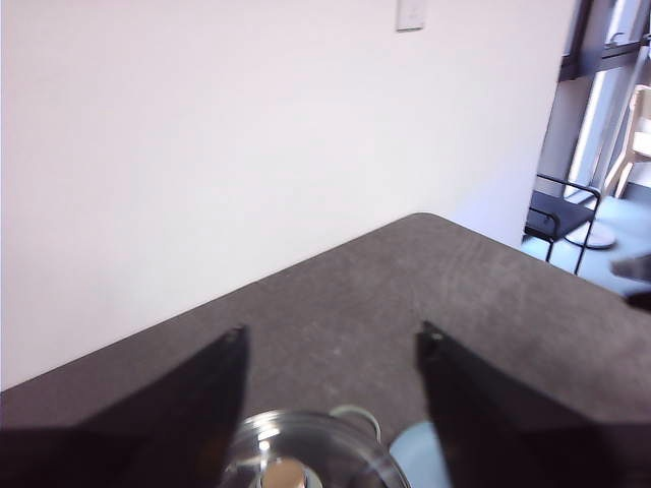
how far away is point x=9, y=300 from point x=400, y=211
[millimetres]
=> 873 mm
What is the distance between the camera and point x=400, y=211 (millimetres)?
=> 1233 mm
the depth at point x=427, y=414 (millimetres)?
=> 695 mm
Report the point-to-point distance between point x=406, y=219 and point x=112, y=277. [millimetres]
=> 728 mm
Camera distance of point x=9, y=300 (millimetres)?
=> 680 mm
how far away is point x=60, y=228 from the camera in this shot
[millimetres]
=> 686 mm
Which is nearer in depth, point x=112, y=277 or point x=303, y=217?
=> point x=112, y=277
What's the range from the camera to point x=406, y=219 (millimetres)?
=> 1221 mm
